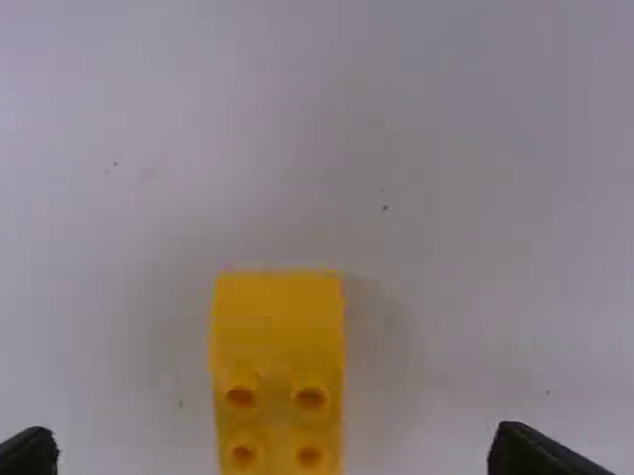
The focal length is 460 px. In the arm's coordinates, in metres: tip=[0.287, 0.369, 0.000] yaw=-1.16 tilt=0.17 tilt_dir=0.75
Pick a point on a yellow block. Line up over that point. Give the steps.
Yellow block: at (278, 376)
Spot straight below the gripper: (278, 430)
Error right in the image: about 0.001 m
Error up in the image: about 0.014 m
Image right, in the arm's axes = (cos(yaw), sin(yaw)) = (cos(-1.16), sin(-1.16)) = (0.399, -0.917)
Image up, in the arm's axes = (-sin(yaw), cos(yaw)) = (0.917, 0.399)
Move = error right * image right + error up * image up = 0.001 * (0.399, -0.917) + 0.014 * (0.917, 0.399) = (0.013, 0.005) m
Goal = tip + move = (0.287, 0.369) + (0.013, 0.005) = (0.300, 0.374) m
Length of the move = sqrt(0.013^2 + 0.005^2) = 0.014 m
Lined up before the move (within 0.02 m)? 0.014 < 0.02, so yes
